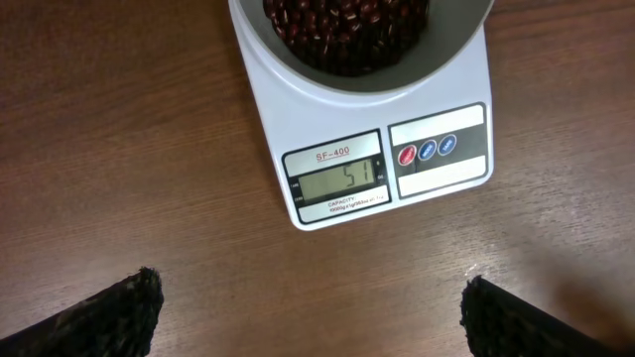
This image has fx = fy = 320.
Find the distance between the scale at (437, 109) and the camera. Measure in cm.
21.5cm

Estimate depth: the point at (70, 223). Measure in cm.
23.6cm

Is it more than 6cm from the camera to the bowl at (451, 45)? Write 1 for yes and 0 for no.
1

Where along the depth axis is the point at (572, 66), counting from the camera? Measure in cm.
23.7cm

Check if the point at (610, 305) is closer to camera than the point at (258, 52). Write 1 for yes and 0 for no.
0

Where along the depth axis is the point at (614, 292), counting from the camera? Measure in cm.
28.8cm

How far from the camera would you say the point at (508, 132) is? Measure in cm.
24.5cm

